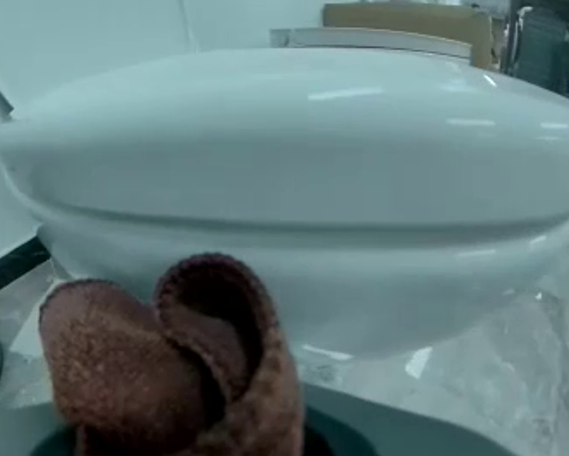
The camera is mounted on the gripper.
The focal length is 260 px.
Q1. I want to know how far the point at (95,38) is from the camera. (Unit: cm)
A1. 27.3

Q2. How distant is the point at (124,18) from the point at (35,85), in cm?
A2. 18.3

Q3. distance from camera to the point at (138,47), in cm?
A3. 32.8

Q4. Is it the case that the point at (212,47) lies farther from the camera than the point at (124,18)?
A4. Yes

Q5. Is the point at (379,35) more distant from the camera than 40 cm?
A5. Yes

